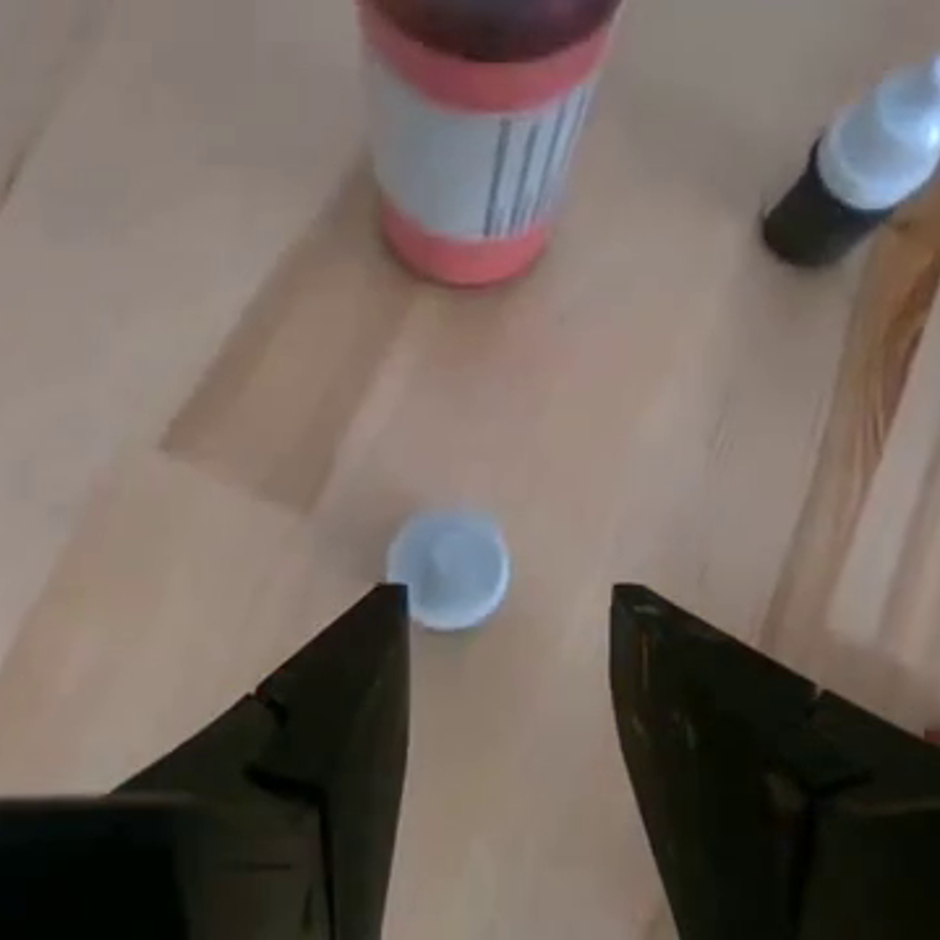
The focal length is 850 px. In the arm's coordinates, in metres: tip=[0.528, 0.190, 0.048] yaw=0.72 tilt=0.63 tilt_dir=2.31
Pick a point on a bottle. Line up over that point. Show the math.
Bottle: pixel (878, 152)
Where the gripper would land: (493, 640)
Error right in the image ~ 0.059 m
Error up in the image ~ 0.072 m
Image right, in the arm's axes = (cos(yaw), sin(yaw)) = (cos(0.72), sin(0.72)) = (0.752, 0.659)
Image up, in the arm's axes = (-sin(yaw), cos(yaw)) = (-0.659, 0.752)
Move = error right * image right + error up * image up = 0.059 * (0.752, 0.659) + 0.072 * (-0.659, 0.752) = (-0.003, 0.093) m
Goal = tip + move = (0.528, 0.190) + (-0.003, 0.093) = (0.525, 0.283) m
Length of the move = sqrt((-0.003)**2 + 0.093**2) = 0.093 m
Lined up before the move (within 0.02 m)? 0.093 >= 0.02, so no
